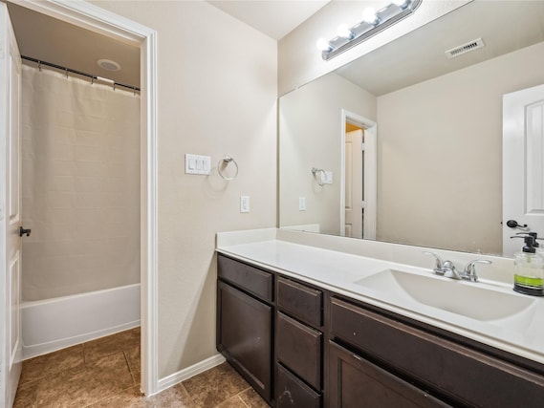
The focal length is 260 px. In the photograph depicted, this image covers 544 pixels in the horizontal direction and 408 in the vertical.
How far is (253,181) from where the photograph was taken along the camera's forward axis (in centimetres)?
195

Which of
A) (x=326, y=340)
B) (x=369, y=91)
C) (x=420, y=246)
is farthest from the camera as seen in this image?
(x=369, y=91)

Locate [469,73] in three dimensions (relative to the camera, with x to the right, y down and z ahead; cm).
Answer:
(89, -59, 118)

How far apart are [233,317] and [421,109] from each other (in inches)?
61.9

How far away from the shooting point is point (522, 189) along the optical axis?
1.05 m

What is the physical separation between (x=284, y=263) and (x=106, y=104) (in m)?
2.17

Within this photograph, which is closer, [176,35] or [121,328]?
[176,35]

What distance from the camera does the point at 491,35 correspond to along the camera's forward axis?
3.72 ft

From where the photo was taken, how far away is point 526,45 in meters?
1.04

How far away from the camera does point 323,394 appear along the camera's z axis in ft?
3.44

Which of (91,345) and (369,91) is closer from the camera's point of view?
(369,91)

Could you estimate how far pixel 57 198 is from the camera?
2.11 m

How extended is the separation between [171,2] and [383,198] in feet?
5.64

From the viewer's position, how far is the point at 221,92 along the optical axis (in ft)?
5.85

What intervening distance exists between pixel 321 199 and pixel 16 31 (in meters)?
2.39

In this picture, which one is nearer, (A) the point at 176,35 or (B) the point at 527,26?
(B) the point at 527,26

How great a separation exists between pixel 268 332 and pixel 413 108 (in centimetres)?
139

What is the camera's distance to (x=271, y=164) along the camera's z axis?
2057mm

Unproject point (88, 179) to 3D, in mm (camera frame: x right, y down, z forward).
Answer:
(-1600, -216, 2245)

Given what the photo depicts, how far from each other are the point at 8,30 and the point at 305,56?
165 cm

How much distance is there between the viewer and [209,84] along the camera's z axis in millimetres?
1728

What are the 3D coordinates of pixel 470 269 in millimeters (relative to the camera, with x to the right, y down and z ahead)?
(801, 266, 1062)

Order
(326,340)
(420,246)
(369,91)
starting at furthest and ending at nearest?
1. (369,91)
2. (420,246)
3. (326,340)
